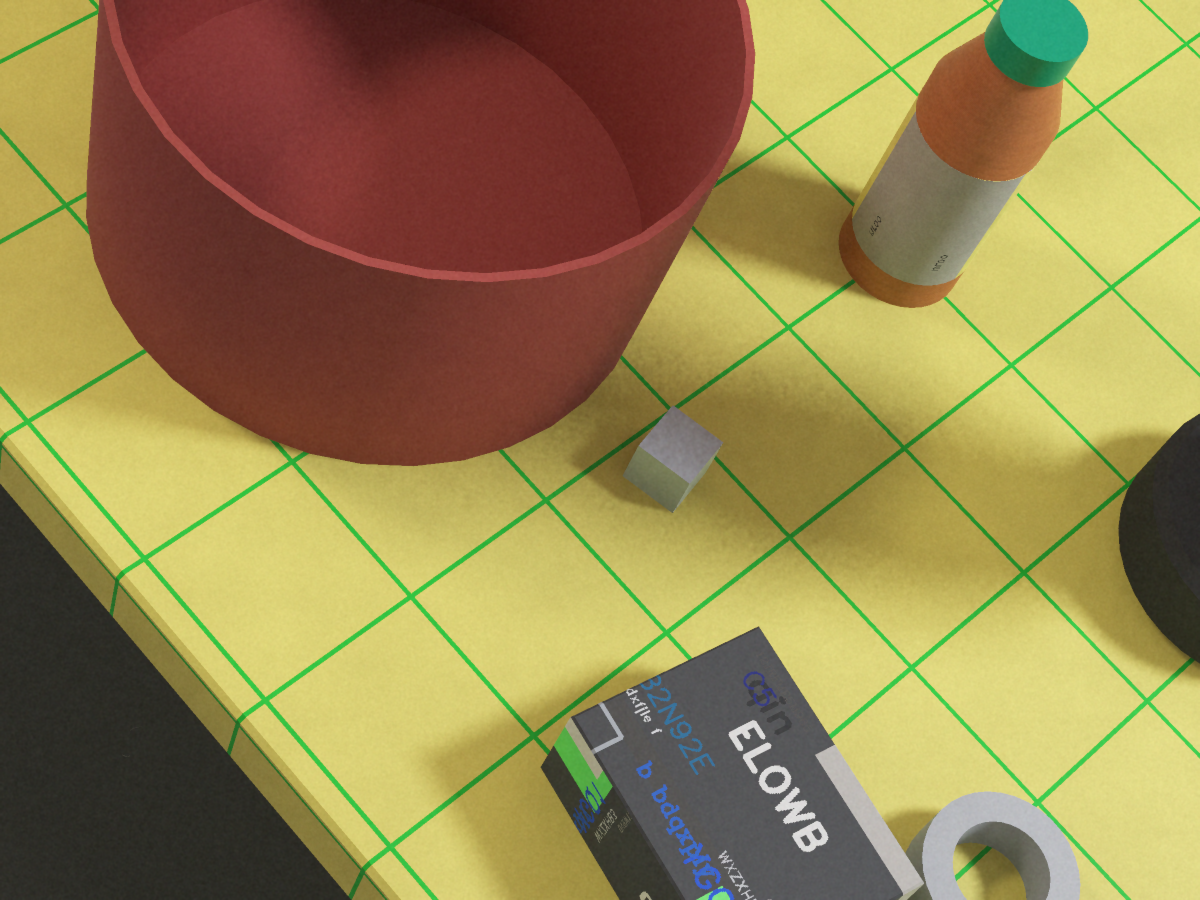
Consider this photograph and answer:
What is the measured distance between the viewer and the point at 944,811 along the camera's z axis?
75.5cm

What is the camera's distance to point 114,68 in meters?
0.706

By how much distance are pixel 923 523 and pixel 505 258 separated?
0.168m

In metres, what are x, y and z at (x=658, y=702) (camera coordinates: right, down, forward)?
(0.017, 0.075, 0.724)

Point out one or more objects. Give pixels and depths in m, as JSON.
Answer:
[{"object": "bottle", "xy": [962, 153], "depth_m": 0.797}]

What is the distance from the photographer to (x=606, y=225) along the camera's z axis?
2.793 ft

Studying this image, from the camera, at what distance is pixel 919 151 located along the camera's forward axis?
811 mm

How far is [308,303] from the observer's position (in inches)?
27.91

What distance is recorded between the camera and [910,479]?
0.836 meters

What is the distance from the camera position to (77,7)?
0.846m

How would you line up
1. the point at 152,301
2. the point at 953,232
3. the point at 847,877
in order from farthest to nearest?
the point at 953,232, the point at 152,301, the point at 847,877

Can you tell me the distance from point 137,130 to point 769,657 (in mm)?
244

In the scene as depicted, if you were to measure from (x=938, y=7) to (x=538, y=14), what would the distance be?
6.88 inches

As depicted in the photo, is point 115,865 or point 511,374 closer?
point 511,374

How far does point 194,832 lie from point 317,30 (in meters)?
0.816

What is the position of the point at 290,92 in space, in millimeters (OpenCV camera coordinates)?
(-107, -124, 846)

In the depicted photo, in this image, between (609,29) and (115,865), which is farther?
(115,865)

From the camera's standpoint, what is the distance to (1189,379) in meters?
0.887
